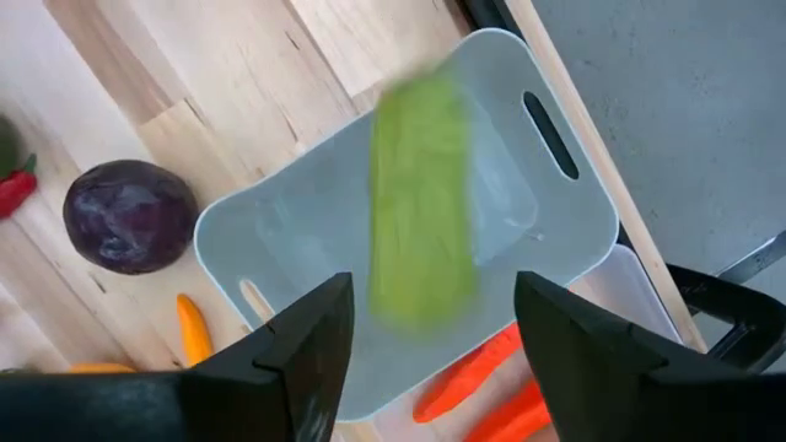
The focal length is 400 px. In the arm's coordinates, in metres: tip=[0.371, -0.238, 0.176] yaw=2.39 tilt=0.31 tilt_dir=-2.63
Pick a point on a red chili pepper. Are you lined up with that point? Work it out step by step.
Red chili pepper: at (17, 186)
Going straight down, the gripper lands at: (392, 232)
Error right in the image ≈ -0.237 m
Error up in the image ≈ 0.032 m
Image right, in the arm's axes = (cos(yaw), sin(yaw)) = (cos(2.39), sin(2.39)) = (-0.731, 0.683)
Image up, in the arm's axes = (-sin(yaw), cos(yaw)) = (-0.683, -0.731)
Move = error right × image right + error up × image up = -0.237 × (-0.731, 0.683) + 0.032 × (-0.683, -0.731) = (0.151, -0.185) m
Goal = tip + move = (0.371, -0.238) + (0.151, -0.185) = (0.522, -0.423) m
Length of the move = √(0.151² + (-0.185)²) = 0.239 m
Lined up (within 0.02 m)? 0.239 ≥ 0.02, so no
